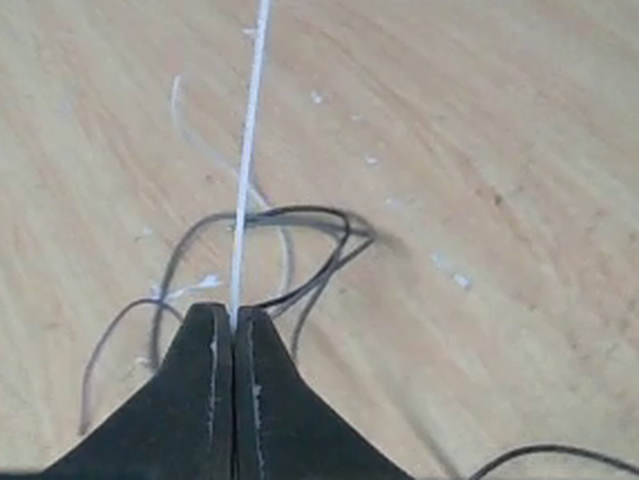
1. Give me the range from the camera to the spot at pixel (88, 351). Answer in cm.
44.8 cm
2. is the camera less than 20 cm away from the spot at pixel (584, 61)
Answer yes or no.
No
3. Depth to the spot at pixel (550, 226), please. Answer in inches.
15.4 in
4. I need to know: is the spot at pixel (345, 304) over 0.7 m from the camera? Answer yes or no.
No
